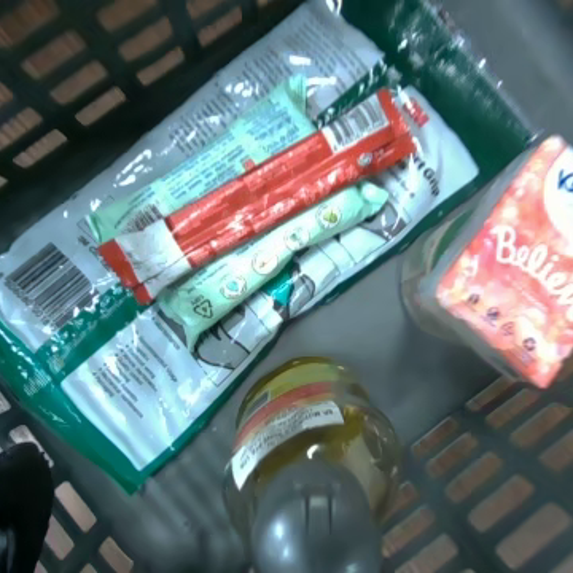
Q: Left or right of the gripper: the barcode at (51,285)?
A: left
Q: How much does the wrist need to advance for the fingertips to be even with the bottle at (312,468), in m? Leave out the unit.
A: 0.023
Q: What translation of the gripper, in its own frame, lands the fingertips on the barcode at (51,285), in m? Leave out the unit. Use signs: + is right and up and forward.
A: (-0.131, -0.038, 0.156)
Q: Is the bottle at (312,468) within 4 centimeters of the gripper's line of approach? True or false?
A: True
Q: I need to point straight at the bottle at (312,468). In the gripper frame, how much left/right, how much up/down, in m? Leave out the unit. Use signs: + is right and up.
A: (-0.001, -0.023)
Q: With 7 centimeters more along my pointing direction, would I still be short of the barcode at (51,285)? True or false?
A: True
